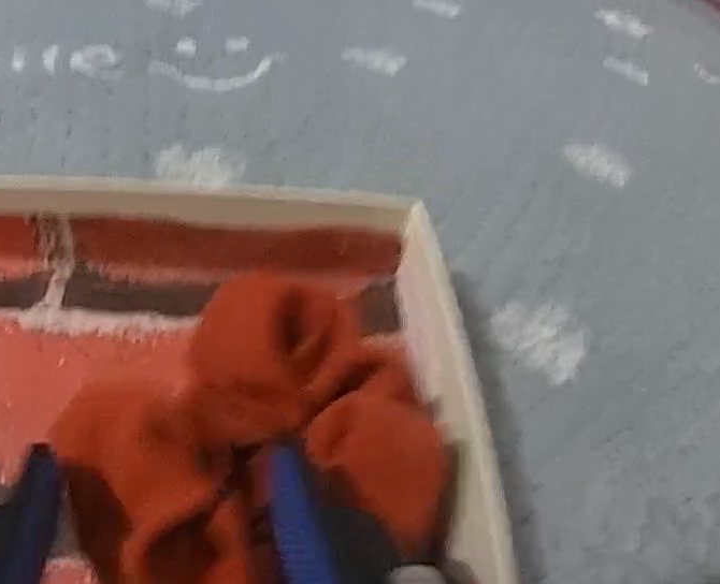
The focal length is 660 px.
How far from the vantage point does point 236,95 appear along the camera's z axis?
0.328m

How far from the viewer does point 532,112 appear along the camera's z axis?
36.3 centimetres

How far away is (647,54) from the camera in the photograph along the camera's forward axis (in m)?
0.487

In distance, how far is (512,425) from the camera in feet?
0.675

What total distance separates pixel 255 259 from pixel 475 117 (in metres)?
0.181

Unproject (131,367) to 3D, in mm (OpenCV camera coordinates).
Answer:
(-67, 23, 188)

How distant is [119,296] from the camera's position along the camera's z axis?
0.676ft

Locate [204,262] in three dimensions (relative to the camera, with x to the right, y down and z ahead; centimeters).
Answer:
(-5.2, -1.0, 21.7)

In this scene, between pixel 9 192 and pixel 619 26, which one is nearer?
pixel 9 192

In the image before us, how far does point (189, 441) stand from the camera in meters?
0.128

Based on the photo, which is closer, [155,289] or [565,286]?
[155,289]

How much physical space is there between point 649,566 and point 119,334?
18.1 centimetres

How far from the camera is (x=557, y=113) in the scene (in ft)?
1.209

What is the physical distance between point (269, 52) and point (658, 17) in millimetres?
447

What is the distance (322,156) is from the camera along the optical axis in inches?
11.63

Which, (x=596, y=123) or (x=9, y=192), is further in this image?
(x=596, y=123)

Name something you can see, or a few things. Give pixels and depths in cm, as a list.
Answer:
- orange scrunchie (247, 439): 13.4 cm

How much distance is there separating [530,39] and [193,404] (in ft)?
1.365
